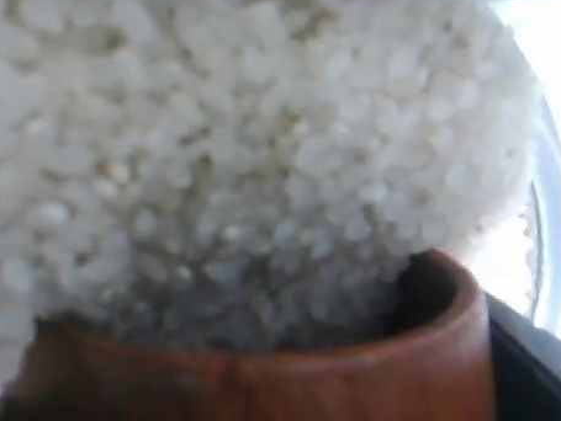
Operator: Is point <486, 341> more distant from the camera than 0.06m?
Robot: Yes.
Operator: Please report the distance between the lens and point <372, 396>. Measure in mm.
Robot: Approximately 70mm.
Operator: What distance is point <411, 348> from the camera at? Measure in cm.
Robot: Approximately 7.4cm.
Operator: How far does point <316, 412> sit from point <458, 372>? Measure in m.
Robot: Approximately 0.023m.
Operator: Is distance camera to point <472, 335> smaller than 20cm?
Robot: Yes.
